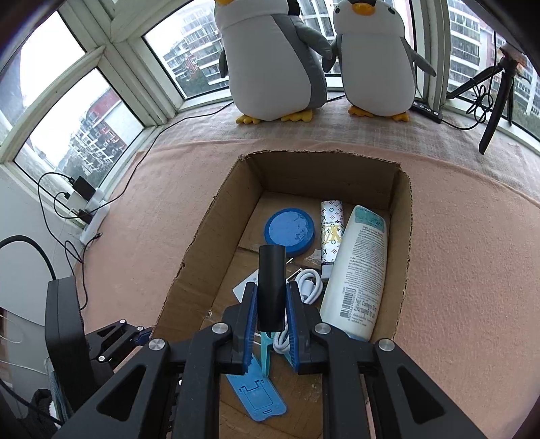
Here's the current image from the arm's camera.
Question: In a horizontally flipped copy of this photo, is the black cylinder at (x=271, y=284) to the left or right of the white lotion bottle at (x=359, y=274)?
Answer: right

Question: Sliding the black cylinder at (x=271, y=284) straight sideways in the image until it meets the white lotion bottle at (x=359, y=274), which direction would it travel: right or left?
Answer: right

